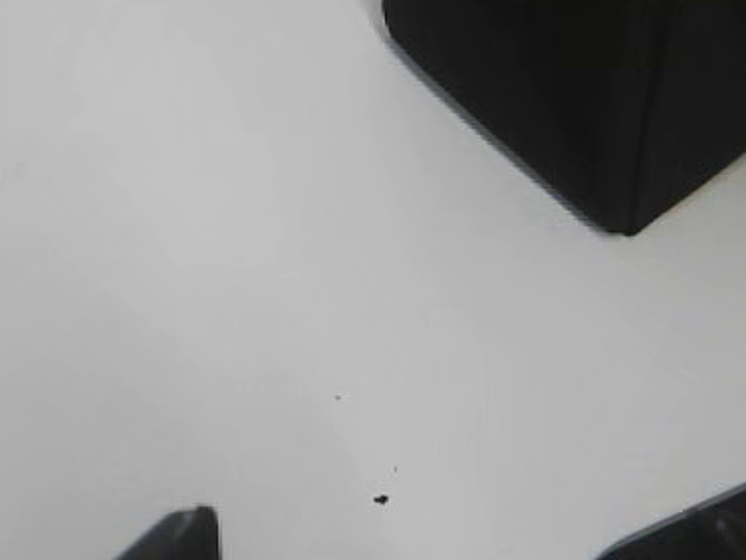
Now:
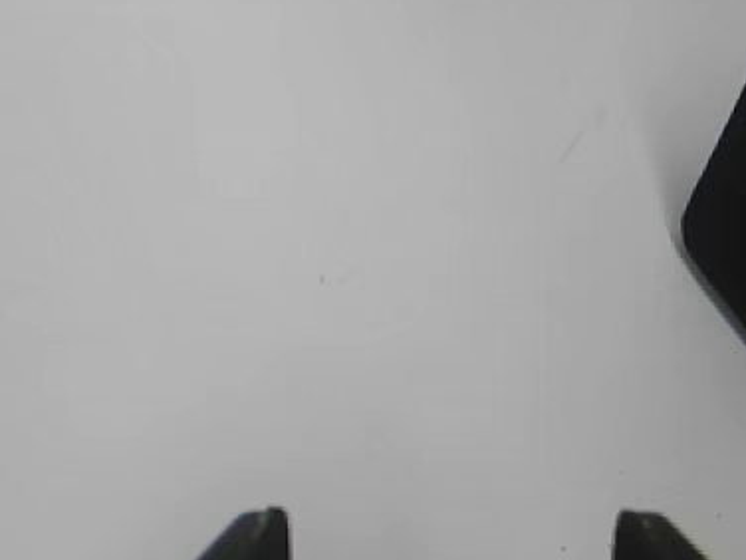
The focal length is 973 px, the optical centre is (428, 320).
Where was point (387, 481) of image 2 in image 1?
[134, 382]
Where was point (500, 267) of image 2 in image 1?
[197, 104]
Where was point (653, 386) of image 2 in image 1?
[391, 198]
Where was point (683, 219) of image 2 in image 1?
[382, 3]
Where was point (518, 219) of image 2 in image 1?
[203, 43]
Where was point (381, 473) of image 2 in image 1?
[125, 375]
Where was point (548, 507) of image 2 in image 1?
[314, 358]
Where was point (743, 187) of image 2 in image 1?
out of view
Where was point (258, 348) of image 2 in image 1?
out of view
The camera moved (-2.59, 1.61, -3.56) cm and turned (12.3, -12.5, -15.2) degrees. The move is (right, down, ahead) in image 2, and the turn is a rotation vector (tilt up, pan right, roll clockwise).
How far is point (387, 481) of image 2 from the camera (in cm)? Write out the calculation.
In image 1: (134, 382)
Lens distortion: small
Corrected for the turn = (134, 382) rotated by (-12.3, 12.5, 15.2) degrees = (315, 537)
Shift in x = 315 - 387 = -72 px
Pixels from centre = 315 - 428 = -113 px
Depth = (focal length × move right - pixels from centre × move ahead) / shift = (973 × (-2.59) - (-113) × (-3.56)) / (-72) = (-2520.07 - 402.28) / (-72) = -2922.35 / (-72) = 40.6 cm
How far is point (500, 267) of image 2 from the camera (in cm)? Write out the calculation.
In image 1: (197, 104)
Lens distortion: small
Corrected for the turn = (197, 104) rotated by (-12.3, 12.5, 15.2) degrees = (449, 294)
Shift in x = 449 - 500 = -51 px
Pixels from centre = 449 - 428 = 21 px
Depth = (focal length × move right - pixels from centre × move ahead) / shift = (973 × (-2.59) - 21 × (-3.56)) / (-51) = (-2520.07 - (-74.76)) / (-51) = -2445.31 / (-51) = 47.9 cm
